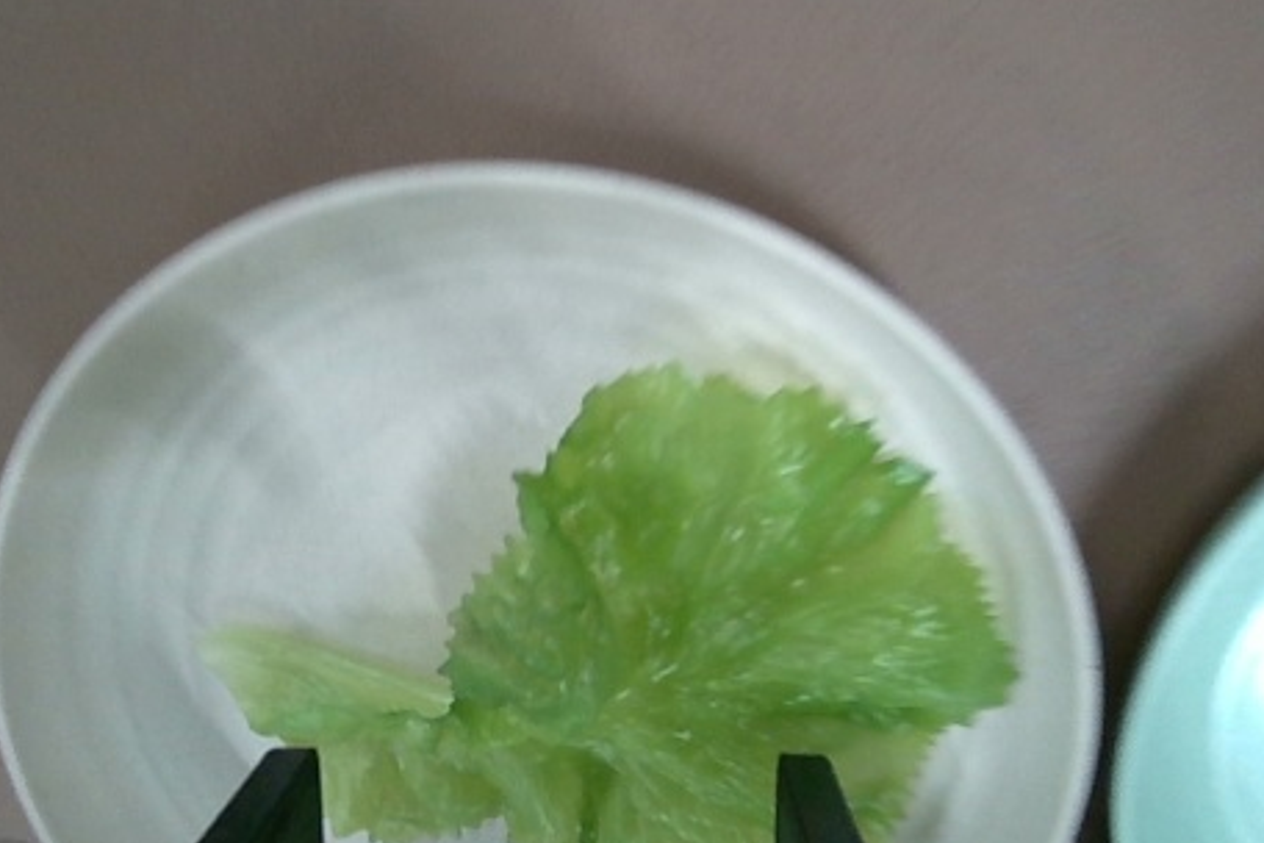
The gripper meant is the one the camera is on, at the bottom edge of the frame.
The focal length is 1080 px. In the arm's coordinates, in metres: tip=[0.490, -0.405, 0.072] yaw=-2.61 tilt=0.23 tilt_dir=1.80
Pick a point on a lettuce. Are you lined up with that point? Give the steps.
Lettuce: at (688, 625)
Spot straight below the gripper: (566, 726)
Offset right in the image ≈ 0.022 m
Offset up in the image ≈ 0.020 m
Image right, in the arm's axes = (cos(yaw), sin(yaw)) = (cos(-2.61), sin(-2.61)) = (-0.862, -0.507)
Image up, in the arm's axes = (-sin(yaw), cos(yaw)) = (0.507, -0.862)
Move = offset right × image right + offset up × image up = 0.022 × (-0.862, -0.507) + 0.020 × (0.507, -0.862) = (-0.009, -0.028) m
Target = tip + move = (0.490, -0.405) + (-0.009, -0.028) = (0.481, -0.433) m
Distance to move = √((-0.009)² + (-0.028)²) = 0.029 m
Lined up (within 0.02 m)? 0.029 ≥ 0.02, so no
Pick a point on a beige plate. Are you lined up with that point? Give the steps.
Beige plate: at (245, 447)
Spot straight below the gripper: (566, 726)
Offset right in the image ≈ -0.069 m
Offset up in the image ≈ 0.041 m
Image right, in the arm's axes = (cos(yaw), sin(yaw)) = (cos(-2.61), sin(-2.61)) = (-0.862, -0.507)
Image up, in the arm's axes = (-sin(yaw), cos(yaw)) = (0.507, -0.862)
Move = offset right × image right + offset up × image up = -0.069 × (-0.862, -0.507) + 0.041 × (0.507, -0.862) = (0.080, 0.000) m
Target = tip + move = (0.490, -0.405) + (0.080, 0.000) = (0.570, -0.405) m
Distance to move = √(0.080² + 0.000²) = 0.080 m
Lined up (within 0.02 m)? 0.080 ≥ 0.02, so no
